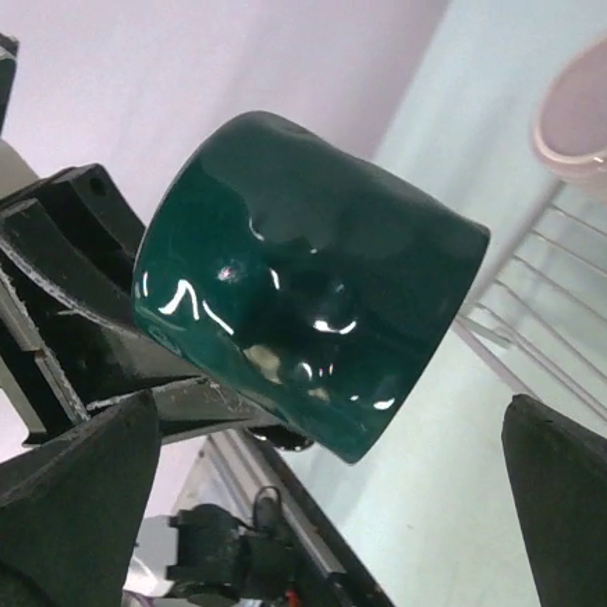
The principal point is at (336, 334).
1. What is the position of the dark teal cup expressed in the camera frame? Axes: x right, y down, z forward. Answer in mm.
(-7, -19, 157)
